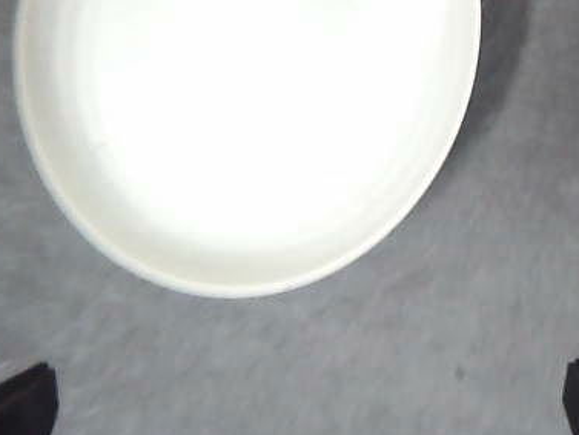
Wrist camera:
Q1. What side-to-side motion aligns the claw with the white plate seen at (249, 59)?
(a) 27 mm right (b) 27 mm left
A1. b

Q2. For pointing straight at the white plate, is the needed shift up or down in the camera frame?
(a) down (b) up
A2. b

Q3. Question for the scene: gripper goes 300 mm ahead in its facing direction — is the white plate still beyond it?
(a) Yes (b) No
A3. b

